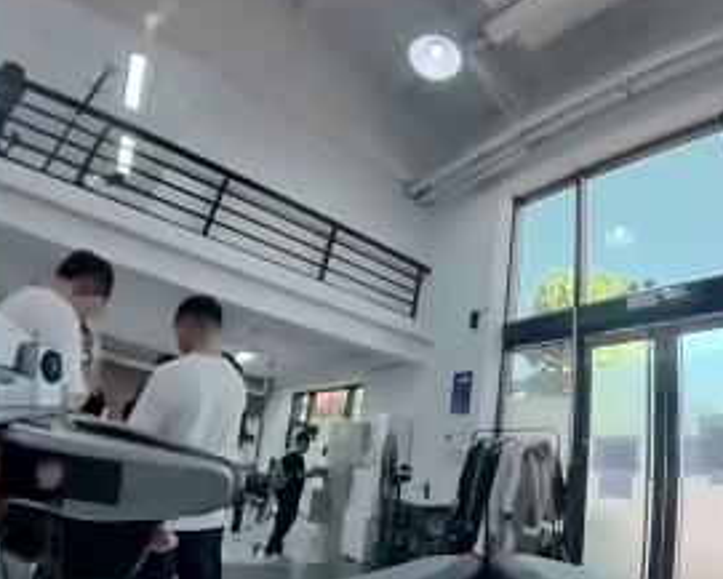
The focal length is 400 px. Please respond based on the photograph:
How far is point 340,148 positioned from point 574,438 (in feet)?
15.552

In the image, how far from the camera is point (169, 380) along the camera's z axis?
5.308 feet

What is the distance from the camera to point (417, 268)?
19.366 feet

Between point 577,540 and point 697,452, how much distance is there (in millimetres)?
1396

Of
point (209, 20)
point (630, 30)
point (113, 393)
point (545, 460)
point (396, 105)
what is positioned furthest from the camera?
point (113, 393)

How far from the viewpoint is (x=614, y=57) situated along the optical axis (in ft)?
12.833

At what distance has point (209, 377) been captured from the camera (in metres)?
1.703

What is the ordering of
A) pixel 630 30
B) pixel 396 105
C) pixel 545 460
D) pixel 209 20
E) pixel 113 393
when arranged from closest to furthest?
pixel 545 460 → pixel 630 30 → pixel 209 20 → pixel 396 105 → pixel 113 393

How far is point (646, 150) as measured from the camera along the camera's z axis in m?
3.785

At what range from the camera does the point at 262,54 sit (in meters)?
5.225

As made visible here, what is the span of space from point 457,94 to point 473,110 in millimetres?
358

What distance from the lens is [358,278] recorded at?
213.78 inches

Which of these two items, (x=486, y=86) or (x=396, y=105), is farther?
(x=396, y=105)

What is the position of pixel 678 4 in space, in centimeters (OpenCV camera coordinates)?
(311.2, -333.7, 314.6)

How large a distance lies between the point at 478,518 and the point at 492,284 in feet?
8.899

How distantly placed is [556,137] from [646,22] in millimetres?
1757

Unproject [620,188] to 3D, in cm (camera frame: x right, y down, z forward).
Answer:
(285.2, -127.5, 398.5)

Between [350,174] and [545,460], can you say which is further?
[350,174]

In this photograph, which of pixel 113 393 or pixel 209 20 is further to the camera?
pixel 113 393

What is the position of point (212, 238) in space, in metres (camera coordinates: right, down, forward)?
(-1.530, -0.529, 4.292)

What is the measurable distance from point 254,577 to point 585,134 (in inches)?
232.30

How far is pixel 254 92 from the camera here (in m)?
5.136

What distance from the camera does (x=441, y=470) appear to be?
434.7 cm
